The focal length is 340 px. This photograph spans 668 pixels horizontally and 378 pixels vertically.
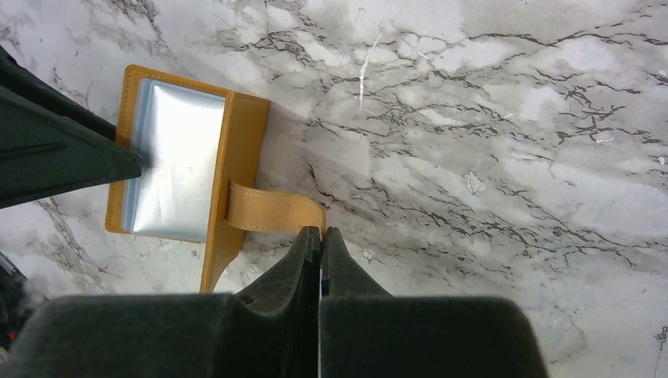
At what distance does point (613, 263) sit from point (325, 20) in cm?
18.7

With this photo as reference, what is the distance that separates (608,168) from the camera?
146 millimetres

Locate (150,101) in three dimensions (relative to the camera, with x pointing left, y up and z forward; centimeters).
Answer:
(10.6, 5.1, 19.4)

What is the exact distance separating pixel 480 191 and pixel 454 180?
14 millimetres

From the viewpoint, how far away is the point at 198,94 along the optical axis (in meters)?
0.19

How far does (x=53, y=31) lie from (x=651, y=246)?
448 mm

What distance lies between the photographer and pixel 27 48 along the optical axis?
0.32 m

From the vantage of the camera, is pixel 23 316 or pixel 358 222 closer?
pixel 358 222

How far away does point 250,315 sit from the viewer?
0.04 m

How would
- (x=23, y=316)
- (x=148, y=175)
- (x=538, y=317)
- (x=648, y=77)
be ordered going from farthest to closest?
(x=23, y=316)
(x=148, y=175)
(x=538, y=317)
(x=648, y=77)

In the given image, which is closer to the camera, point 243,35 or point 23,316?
point 243,35

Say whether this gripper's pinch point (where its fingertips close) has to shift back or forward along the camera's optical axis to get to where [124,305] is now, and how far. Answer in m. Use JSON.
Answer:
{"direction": "back", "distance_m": 0.116}

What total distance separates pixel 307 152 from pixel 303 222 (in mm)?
55

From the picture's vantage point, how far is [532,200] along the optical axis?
0.522 ft

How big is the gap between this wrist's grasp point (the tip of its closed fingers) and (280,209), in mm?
32

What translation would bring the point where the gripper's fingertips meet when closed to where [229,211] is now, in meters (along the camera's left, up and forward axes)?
(0.052, 0.008, 0.036)

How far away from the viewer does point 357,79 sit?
0.621 ft

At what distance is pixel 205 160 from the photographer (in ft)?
0.65

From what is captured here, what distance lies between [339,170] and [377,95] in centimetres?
4.7

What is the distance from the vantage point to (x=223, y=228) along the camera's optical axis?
0.19 m

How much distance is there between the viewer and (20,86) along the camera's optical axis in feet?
0.58

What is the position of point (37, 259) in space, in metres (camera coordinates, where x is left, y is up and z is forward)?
(0.304, -0.070, 0.344)

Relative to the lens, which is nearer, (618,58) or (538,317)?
(618,58)

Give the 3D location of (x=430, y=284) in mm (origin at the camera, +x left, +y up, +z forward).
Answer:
(-50, -50, 182)

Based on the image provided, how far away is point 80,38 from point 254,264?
0.811ft

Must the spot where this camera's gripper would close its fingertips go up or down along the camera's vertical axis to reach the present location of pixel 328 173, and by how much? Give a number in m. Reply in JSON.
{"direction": "up", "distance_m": 0.029}

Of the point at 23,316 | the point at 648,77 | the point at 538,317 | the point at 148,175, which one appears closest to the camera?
the point at 648,77
